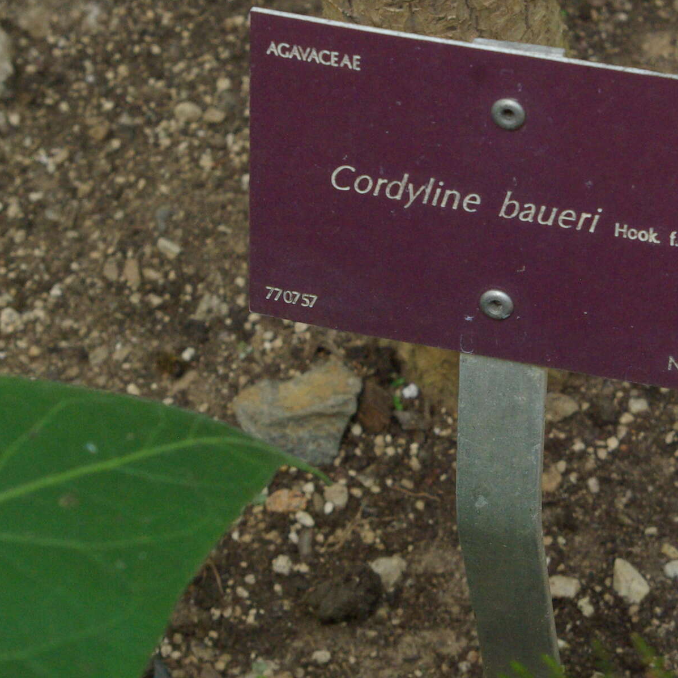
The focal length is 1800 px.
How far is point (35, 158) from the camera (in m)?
0.545
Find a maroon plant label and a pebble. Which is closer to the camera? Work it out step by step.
Maroon plant label: at (515, 204), depth ≈ 35.5 cm
Pebble: at (302, 410), depth ≈ 48.8 cm
Depths: 35.5 < 48.8
Answer: maroon plant label
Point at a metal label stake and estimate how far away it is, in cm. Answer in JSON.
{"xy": [510, 509], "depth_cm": 36.5}
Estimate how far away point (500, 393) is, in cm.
37.1
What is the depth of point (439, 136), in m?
0.354
